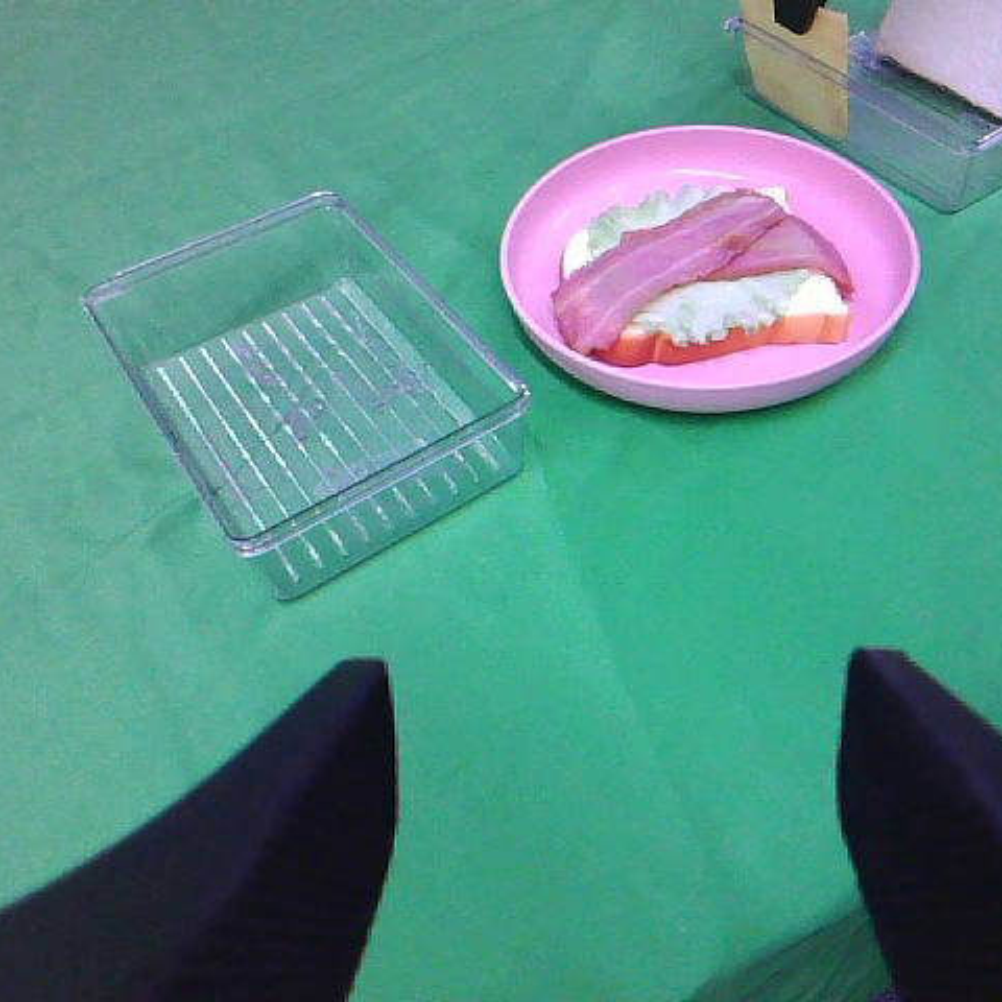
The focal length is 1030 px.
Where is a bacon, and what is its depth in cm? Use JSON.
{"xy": [737, 234], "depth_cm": 51.9}
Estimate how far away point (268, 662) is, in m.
0.411
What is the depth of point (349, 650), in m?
0.413
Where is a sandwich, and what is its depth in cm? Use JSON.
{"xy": [683, 276], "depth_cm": 50.9}
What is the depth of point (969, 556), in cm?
43.4
